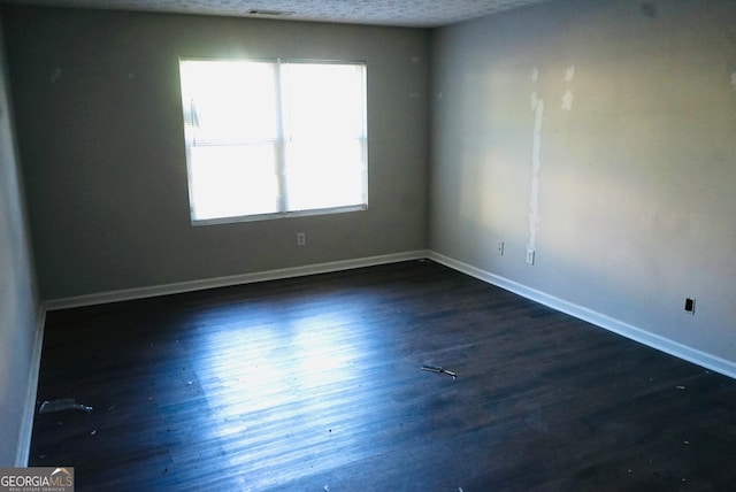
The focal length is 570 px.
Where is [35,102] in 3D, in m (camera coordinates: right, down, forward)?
(-2.51, -1.08, 4.30)

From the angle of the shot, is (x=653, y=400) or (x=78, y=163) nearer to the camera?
(x=653, y=400)

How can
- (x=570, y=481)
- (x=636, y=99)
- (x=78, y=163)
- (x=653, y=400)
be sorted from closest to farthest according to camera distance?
1. (x=570, y=481)
2. (x=653, y=400)
3. (x=636, y=99)
4. (x=78, y=163)

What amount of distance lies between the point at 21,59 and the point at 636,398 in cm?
473

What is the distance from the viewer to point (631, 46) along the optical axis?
3.69 m

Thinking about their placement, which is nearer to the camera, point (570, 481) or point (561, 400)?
point (570, 481)

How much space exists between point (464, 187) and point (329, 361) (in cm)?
256

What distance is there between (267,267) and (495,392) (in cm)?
282

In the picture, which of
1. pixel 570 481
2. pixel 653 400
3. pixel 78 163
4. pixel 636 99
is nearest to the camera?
pixel 570 481

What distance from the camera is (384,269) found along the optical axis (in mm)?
5719

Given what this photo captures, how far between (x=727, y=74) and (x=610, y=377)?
184 cm

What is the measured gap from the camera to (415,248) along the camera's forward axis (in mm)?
6113

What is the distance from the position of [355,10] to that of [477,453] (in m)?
3.44

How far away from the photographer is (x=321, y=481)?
245cm

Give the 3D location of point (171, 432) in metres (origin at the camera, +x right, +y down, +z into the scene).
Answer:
(-0.98, 0.93, 2.84)

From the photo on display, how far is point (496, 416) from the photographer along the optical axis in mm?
2943

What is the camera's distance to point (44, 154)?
4.39m

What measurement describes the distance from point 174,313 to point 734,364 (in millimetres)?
3875

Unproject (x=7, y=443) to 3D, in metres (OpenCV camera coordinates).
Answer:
(-1.38, 0.76, 2.19)

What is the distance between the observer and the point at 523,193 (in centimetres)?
475

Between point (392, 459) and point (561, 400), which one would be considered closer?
point (392, 459)

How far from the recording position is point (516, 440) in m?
2.72

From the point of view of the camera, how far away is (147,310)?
4578mm
